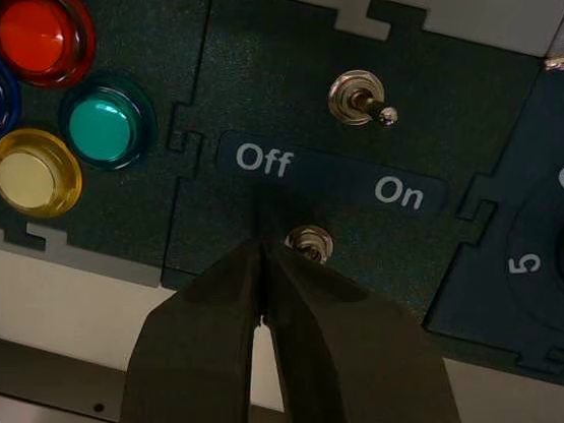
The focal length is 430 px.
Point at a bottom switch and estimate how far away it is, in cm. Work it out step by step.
Location: (310, 240)
Endpoints: (292, 229), (332, 253)
Size in the image = sqrt((332 - 292)**2 + (253 - 229)**2) = 47 px
True size ~ 1.6 cm
Distance from the camera = focal length * true size / size in the image = 430 * 1.6 / 47 = 14.6 cm
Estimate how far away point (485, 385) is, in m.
0.265
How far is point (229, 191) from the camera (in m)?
0.150
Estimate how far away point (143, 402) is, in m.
0.069
